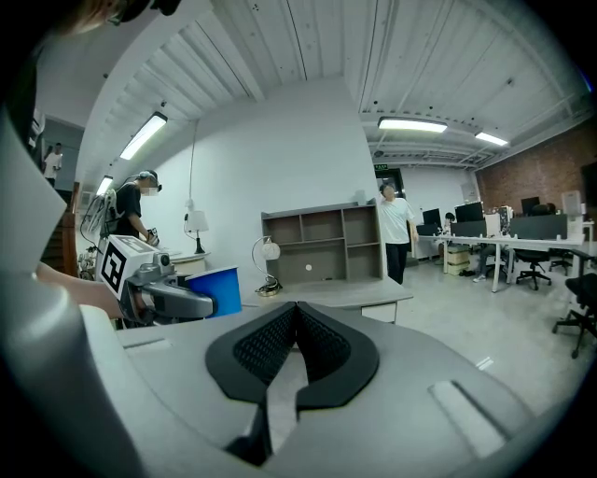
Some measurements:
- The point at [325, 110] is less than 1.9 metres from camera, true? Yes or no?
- yes
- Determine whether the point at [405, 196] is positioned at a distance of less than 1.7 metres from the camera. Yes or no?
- no
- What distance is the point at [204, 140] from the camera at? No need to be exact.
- Approximately 1.40 metres.
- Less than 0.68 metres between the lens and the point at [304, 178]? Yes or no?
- no
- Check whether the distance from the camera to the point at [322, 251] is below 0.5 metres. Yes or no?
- no
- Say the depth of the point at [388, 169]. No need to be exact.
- The depth is 3.45 metres.
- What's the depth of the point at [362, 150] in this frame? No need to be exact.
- Somewhere near 1.07 metres.
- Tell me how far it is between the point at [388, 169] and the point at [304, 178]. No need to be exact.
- Around 3.71 metres, point to point.
